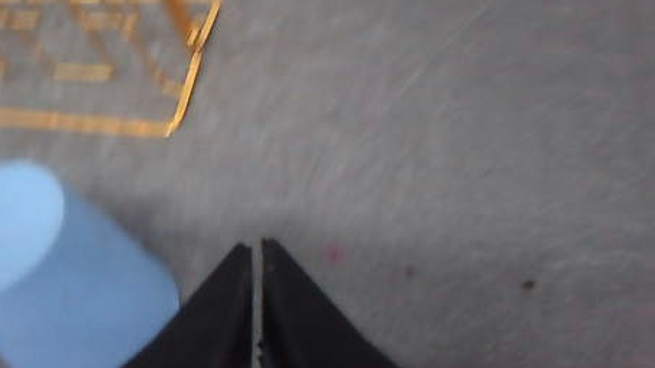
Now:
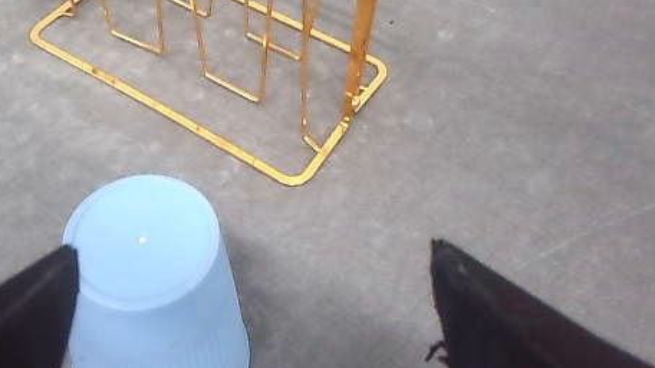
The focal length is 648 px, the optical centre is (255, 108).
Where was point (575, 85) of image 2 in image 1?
out of view
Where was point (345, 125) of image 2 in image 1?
[197, 61]
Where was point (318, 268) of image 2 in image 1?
[214, 190]
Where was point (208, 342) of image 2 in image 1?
[109, 284]
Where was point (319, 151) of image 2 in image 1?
[182, 93]
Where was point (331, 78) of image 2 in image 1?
[173, 26]
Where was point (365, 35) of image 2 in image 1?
out of view
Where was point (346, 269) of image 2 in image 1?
[239, 179]
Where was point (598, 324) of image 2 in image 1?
[462, 126]
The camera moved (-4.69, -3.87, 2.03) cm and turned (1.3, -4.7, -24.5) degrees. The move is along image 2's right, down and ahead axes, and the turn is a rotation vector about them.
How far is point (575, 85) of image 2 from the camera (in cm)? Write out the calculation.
In image 1: out of view, so can't triangulate
Estimated depth ~ 45.2 cm
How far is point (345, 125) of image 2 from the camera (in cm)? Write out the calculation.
In image 1: (197, 61)
Lens distortion: small
Without the rotation = (197, 61) rotated by (-1.3, 4.7, 24.5) degrees = (270, 67)
Shift in x = 270 - 345 = -75 px
Pixels from centre = 270 - 255 = 15 px
Depth = (focal length * move right - pixels from centre * move ahead) / shift = (648 * (-4.69) - 15 * 2.03) / (-75) = (-3039.12 - 30.45) / (-75) = -3069.57 / (-75) = 40.9 cm
